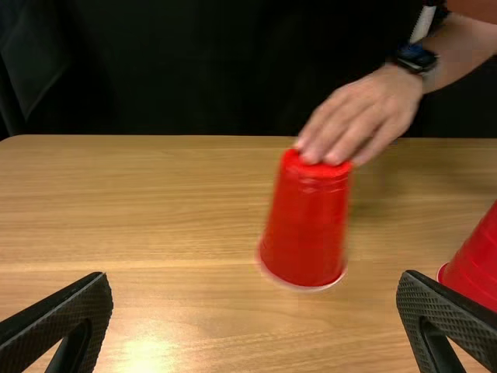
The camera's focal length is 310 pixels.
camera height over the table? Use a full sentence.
The camera is 22.7 cm above the table.
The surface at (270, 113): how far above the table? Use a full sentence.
Relative to the table, the height of the surface at (270, 113) is 3.3 cm.
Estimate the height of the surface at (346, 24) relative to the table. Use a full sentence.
Measured up from the table, the surface at (346, 24) is at 20.9 cm.
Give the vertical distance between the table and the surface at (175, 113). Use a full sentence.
Relative to the table, the height of the surface at (175, 113) is 2.6 cm.
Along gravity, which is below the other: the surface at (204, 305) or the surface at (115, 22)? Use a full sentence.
Of the surface at (204, 305) and the surface at (115, 22), the surface at (204, 305) is lower.
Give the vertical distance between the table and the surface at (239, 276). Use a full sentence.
The surface at (239, 276) is 0.0 cm above the table.
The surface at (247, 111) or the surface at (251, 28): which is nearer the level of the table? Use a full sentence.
The one that's lower is the surface at (247, 111).
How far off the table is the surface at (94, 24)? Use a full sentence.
Relative to the table, the height of the surface at (94, 24) is 19.1 cm.
